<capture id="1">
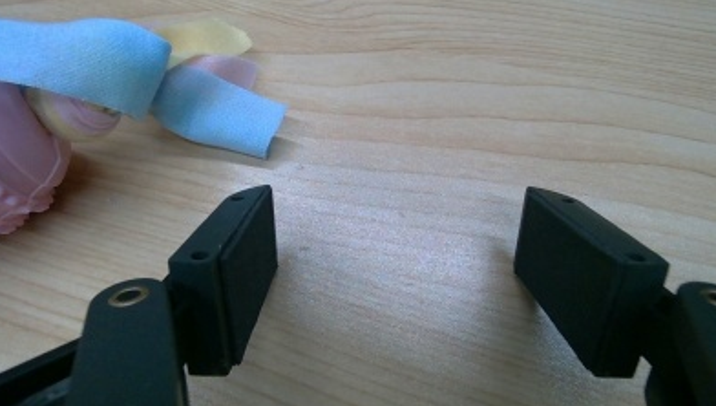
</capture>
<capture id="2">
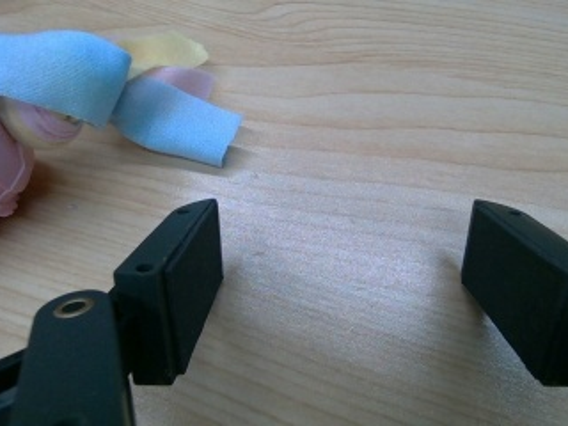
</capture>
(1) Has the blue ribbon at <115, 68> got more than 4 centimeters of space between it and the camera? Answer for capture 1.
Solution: Yes.
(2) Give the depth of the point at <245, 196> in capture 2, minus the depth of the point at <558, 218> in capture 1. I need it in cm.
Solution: 4.2 centimeters.
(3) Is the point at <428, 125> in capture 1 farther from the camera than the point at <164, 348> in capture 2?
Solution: Yes.
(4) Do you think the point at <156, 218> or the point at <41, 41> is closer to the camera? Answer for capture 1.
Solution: The point at <41, 41>.
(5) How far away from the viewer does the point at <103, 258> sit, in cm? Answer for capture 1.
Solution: Roughly 10.6 centimeters.
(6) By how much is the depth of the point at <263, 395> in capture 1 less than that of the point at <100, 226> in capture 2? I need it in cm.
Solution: 2.6 centimeters.
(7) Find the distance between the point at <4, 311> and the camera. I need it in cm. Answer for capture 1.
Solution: Roughly 10.0 centimeters.
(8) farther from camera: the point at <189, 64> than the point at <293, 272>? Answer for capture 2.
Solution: Yes.
